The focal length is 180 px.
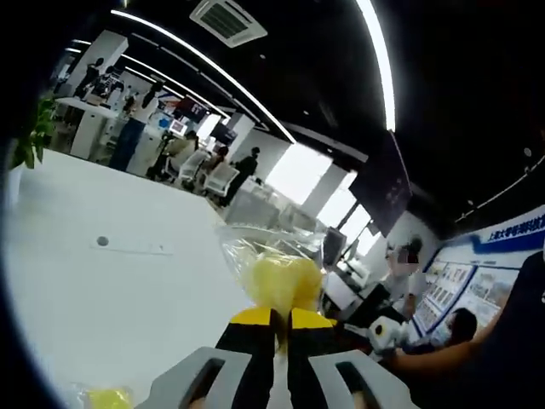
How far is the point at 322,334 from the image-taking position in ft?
0.241

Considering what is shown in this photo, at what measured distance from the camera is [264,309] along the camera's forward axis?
0.103 metres

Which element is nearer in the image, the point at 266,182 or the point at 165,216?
the point at 165,216

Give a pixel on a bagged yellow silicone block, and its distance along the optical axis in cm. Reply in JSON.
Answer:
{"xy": [281, 279], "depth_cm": 11.3}

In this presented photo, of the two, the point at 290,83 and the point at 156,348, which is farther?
the point at 290,83

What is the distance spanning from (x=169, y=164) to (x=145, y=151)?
0.559 metres

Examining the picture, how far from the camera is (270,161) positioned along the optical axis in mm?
5348

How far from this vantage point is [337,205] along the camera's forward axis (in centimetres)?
439.5

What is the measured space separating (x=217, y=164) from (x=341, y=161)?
3.255 m

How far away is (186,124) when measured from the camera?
2.525 metres

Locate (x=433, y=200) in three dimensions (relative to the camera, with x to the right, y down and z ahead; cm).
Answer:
(280.7, -39.1, 246.6)

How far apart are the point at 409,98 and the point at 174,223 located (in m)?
2.423

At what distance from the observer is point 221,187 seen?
9.463 feet

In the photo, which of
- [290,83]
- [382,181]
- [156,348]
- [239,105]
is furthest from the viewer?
[239,105]

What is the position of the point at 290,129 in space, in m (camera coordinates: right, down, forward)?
(0.230, -2.503, 4.467)

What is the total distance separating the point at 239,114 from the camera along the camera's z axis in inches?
196.54

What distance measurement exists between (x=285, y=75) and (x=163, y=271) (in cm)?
325.2

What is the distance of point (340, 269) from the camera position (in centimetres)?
152.6
